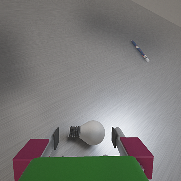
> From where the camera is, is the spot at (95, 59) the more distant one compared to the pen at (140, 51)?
No.
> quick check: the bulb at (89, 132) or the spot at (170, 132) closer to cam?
The bulb at (89, 132).
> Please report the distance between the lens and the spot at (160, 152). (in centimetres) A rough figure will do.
21 centimetres.
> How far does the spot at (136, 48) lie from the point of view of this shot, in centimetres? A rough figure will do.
44 centimetres.
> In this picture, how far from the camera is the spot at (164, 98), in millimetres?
300 millimetres.
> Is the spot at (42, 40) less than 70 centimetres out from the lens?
Yes.
